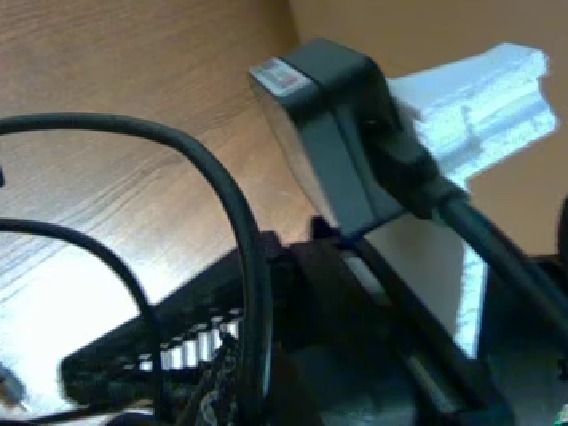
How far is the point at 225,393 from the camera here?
2.93 inches

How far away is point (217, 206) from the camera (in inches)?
25.50

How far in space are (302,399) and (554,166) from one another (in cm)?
88.7

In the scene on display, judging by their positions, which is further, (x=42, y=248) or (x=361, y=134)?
(x=42, y=248)

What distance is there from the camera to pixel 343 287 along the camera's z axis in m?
0.148

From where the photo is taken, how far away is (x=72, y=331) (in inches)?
17.41

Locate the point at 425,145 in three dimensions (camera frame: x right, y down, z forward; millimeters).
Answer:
(30, -14, 111)

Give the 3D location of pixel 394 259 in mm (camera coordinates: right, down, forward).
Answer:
(33, 14, 156)

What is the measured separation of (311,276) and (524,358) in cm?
6.2

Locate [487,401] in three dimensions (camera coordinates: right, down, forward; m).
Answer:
(0.044, 0.041, 0.116)

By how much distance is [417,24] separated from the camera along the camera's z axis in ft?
2.676

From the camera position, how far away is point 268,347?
0.287 ft

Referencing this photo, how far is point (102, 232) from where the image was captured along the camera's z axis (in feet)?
1.569

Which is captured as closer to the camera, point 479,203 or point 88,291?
point 88,291

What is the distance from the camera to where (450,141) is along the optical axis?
0.111 meters

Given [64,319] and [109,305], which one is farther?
[109,305]

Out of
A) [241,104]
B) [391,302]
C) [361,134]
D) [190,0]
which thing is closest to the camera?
[361,134]

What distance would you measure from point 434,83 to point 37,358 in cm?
40.3

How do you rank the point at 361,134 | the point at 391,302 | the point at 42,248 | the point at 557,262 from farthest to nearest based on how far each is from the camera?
the point at 42,248 → the point at 557,262 → the point at 391,302 → the point at 361,134

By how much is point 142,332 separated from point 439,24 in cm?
78.0

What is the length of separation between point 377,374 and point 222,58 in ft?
2.028

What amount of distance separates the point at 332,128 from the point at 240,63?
0.642 meters

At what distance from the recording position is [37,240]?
0.416 m
